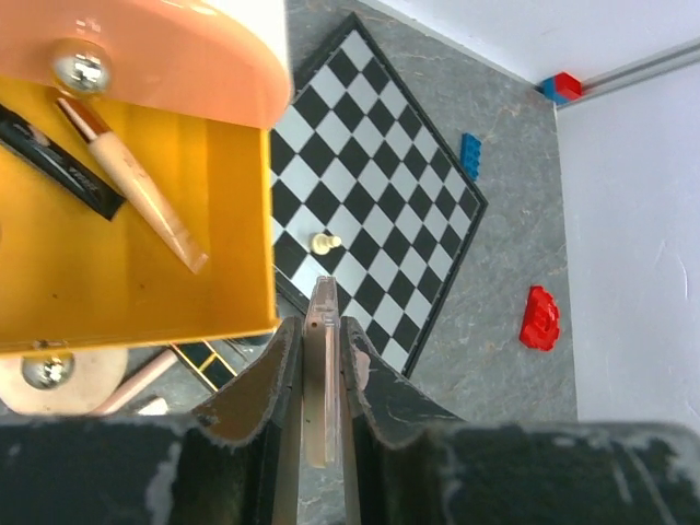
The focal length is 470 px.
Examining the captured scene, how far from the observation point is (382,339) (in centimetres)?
51.7

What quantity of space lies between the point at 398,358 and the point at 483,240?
0.26 metres

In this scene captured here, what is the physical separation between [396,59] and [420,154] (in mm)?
132

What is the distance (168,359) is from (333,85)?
1.071 feet

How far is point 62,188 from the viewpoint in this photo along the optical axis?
26.2 cm

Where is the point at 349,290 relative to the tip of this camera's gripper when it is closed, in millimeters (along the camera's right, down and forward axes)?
(8, 10, 350)

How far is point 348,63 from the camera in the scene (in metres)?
0.53

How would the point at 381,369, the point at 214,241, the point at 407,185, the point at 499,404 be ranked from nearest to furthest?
the point at 381,369 → the point at 214,241 → the point at 407,185 → the point at 499,404

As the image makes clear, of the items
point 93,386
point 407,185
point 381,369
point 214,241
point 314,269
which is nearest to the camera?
point 381,369

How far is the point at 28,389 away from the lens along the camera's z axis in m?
0.31

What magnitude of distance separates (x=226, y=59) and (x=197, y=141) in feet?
0.45

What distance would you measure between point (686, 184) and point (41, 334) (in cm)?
88.6

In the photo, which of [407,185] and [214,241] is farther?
[407,185]

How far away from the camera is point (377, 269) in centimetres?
52.8

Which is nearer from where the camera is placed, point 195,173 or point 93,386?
point 195,173

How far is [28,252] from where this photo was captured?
24.9cm

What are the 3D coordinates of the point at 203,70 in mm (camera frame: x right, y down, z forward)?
(-63, -82, 199)

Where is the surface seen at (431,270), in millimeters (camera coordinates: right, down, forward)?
(99, 10, 586)

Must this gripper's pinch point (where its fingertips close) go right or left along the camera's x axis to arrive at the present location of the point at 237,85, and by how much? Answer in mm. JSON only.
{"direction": "left", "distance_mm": 42}

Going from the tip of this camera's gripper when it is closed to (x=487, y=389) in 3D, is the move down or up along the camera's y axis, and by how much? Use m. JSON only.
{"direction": "down", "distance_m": 0.161}

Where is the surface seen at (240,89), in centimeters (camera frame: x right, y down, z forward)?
(-5.2, -8.1, 21.8)

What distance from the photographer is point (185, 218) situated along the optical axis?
30.8 cm

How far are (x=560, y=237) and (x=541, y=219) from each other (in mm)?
68

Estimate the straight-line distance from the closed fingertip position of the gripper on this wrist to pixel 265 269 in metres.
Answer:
0.12

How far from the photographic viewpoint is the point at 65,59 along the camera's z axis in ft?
0.55

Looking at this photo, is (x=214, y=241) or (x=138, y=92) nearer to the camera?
(x=138, y=92)

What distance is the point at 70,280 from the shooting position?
26.2 centimetres
